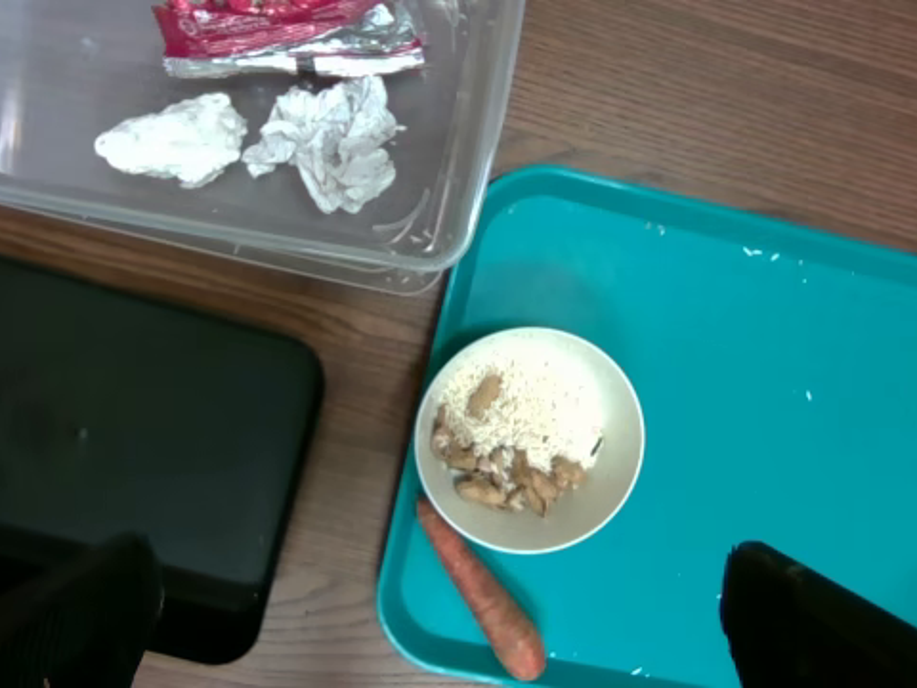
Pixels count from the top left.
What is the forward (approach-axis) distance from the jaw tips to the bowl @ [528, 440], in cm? 21.5 cm
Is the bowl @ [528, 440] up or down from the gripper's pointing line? down
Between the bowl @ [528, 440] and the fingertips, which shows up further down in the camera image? the fingertips
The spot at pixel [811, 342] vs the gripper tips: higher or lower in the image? higher
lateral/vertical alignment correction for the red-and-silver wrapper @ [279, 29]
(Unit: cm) left 7.9 cm and up 7.8 cm
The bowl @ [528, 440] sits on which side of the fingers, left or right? right
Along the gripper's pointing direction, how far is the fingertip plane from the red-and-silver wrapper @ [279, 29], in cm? 26.6 cm
